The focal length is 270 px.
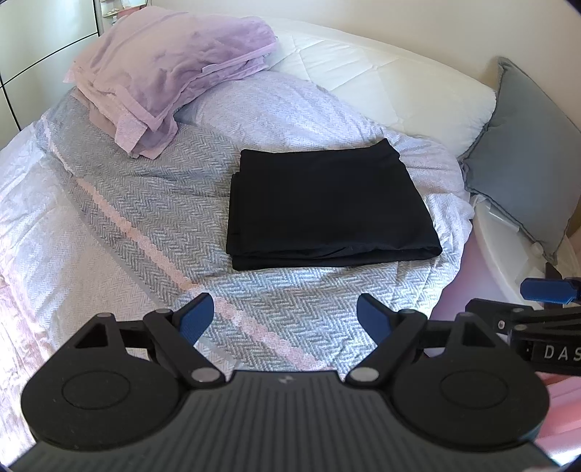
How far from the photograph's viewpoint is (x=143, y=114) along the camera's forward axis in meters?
0.445

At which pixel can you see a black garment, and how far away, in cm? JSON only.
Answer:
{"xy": [322, 207], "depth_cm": 45.2}

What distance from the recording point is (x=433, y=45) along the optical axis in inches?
21.48

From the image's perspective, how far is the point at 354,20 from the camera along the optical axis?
61.0cm

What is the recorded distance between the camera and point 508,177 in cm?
49.2

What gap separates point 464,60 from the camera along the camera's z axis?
520mm

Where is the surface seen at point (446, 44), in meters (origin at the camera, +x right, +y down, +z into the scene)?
(0.444, -0.539, 0.519)

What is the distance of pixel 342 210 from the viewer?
45.1 cm

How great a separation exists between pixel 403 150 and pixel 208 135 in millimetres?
431

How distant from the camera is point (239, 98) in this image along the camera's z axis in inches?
22.09

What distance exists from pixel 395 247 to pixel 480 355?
1.213ft

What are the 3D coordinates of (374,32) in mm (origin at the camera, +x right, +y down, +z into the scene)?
(256, -609, 610)

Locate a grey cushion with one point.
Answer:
[526, 153]

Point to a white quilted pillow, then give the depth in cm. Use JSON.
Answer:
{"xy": [381, 80], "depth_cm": 56.0}

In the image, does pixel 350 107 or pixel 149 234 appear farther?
pixel 350 107

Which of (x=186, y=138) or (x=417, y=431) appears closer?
(x=417, y=431)

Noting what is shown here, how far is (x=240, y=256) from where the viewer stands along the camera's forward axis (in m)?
0.406

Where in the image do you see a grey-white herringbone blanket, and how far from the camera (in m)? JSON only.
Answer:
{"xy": [152, 203], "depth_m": 0.464}

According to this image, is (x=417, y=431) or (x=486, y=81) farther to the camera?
(x=486, y=81)

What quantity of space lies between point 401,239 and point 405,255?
0.095ft

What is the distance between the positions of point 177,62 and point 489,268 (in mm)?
816
